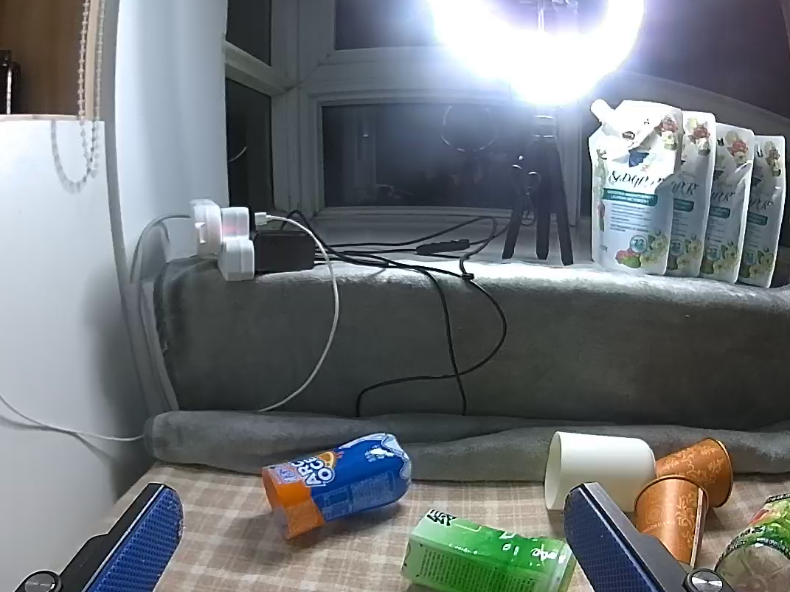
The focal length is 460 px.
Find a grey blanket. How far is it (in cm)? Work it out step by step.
Location: (450, 448)
Edges: (487, 481), (488, 417)
Size in pixels = √((488 − 487)² + (481 − 417)²) = 64 px
True size ≈ 6.5 cm
Distance = focal length × true size ÷ size in pixels = 460 × 6.5 ÷ 64 = 46.7 cm
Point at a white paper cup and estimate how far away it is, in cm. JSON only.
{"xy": [622, 464], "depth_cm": 34.7}
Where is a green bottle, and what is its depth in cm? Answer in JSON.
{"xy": [520, 578], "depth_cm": 25.7}
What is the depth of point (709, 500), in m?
0.323
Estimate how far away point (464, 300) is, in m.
0.420
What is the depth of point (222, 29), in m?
0.601
